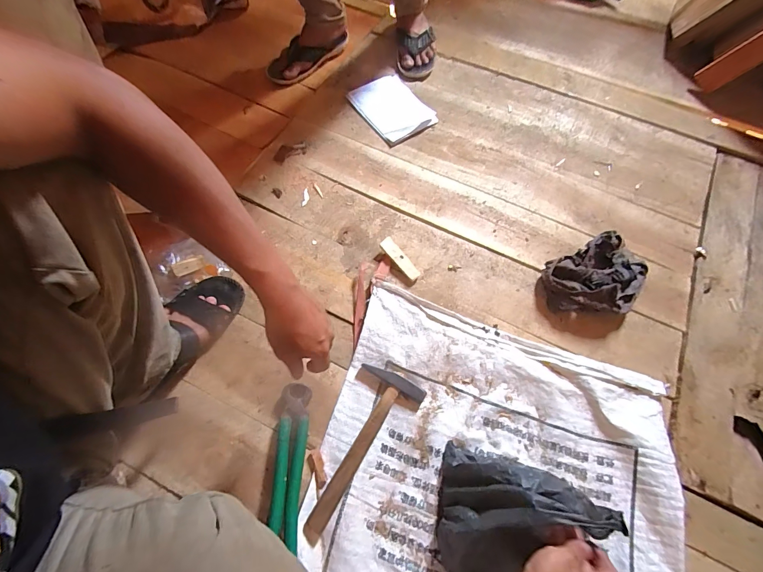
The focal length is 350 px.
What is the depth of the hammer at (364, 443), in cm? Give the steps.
Opposite edges: (379, 367), (314, 546)
Real size across the line of sight ≈ 30.2 cm
Size in pixels = √((379 − 314)² + (546 − 367)²) = 190 px
Depth = focal length × real size / size in pixels = 350 × 30.2 / 190 = 55.6 cm
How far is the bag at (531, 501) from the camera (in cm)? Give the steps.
Opposite edges: (435, 525), (627, 526)
Real size across the line of sight ≈ 25.6 cm
Size in pixels = √((627 − 435)² + (526 − 525)²) = 192 px
Depth = focal length × real size / size in pixels = 350 × 25.6 / 192 = 46.7 cm
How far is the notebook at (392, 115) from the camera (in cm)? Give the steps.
Opposite edges: (367, 83), (416, 134)
Real size across the line of sight ≈ 17.7 cm
Size in pixels = √((416 − 367)² + (134 − 83)²) = 71 px
Depth = focal length × real size / size in pixels = 350 × 17.7 / 71 = 87.3 cm
